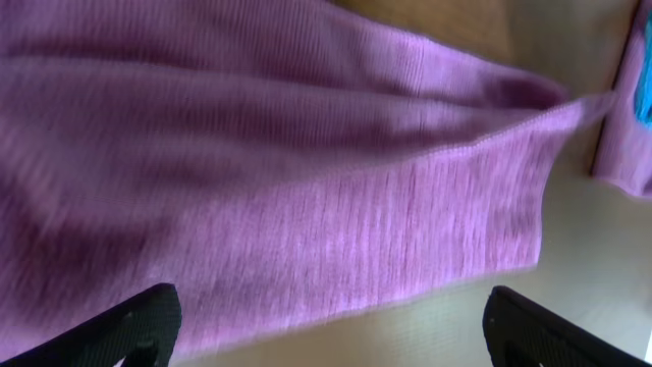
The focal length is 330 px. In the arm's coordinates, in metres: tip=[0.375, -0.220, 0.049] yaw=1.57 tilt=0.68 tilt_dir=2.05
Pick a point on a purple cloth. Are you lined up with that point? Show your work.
Purple cloth: at (270, 156)
Going straight down, the gripper lands at: (252, 247)
Error right in the picture ≈ 0.010 m
Error up in the picture ≈ 0.037 m
Picture right, in the arm's axes = (cos(yaw), sin(yaw)) = (cos(1.57), sin(1.57)) = (0.001, 1.000)
Picture up, in the arm's axes = (-sin(yaw), cos(yaw)) = (-1.000, 0.001)
Move = error right × picture right + error up × picture up = 0.010 × (0.001, 1.000) + 0.037 × (-1.000, 0.001) = (-0.037, 0.010) m
Target = tip + move = (0.375, -0.220) + (-0.037, 0.010) = (0.338, -0.210) m
Distance to move = √((-0.037)² + 0.010²) = 0.038 m
Lined up (within 0.02 m)? 0.038 ≥ 0.02, so no
